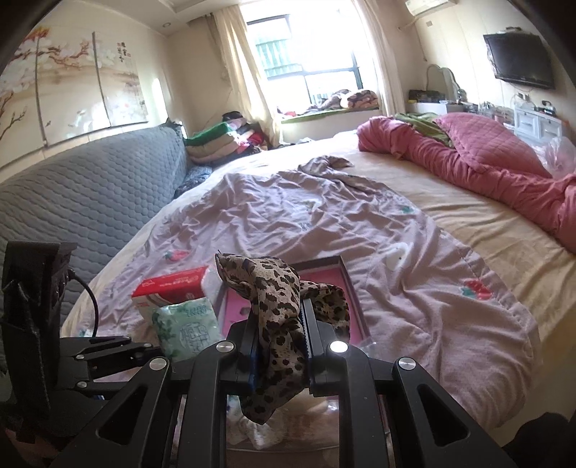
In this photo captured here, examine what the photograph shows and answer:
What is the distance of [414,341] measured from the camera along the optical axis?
230mm

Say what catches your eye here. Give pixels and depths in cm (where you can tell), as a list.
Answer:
- grey quilted headboard (86,202)
- wrinkled lilac sheet (324,230): 48.5 cm
- leopard-print scarf (274,295): 9.4 cm
- window (299,61)

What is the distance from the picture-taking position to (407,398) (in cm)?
4.7

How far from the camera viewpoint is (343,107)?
2552 mm

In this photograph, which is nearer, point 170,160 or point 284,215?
point 284,215

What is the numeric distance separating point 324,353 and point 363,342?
193mm

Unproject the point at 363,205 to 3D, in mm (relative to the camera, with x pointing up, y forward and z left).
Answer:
(107, 547, -207)

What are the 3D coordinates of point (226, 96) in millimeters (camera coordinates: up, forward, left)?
(1910, 2292, 733)

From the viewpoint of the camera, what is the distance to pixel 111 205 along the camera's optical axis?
824mm

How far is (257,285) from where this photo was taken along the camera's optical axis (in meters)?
0.10

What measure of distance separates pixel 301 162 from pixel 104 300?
1.10 meters

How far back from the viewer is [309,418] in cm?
16.6

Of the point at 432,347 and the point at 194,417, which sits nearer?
the point at 194,417

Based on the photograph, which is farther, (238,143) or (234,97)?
(234,97)

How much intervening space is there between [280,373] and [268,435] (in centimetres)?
16.8

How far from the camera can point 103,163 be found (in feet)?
2.62

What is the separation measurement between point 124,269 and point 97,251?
9.85 inches

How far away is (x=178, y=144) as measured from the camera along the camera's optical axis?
157.9 cm
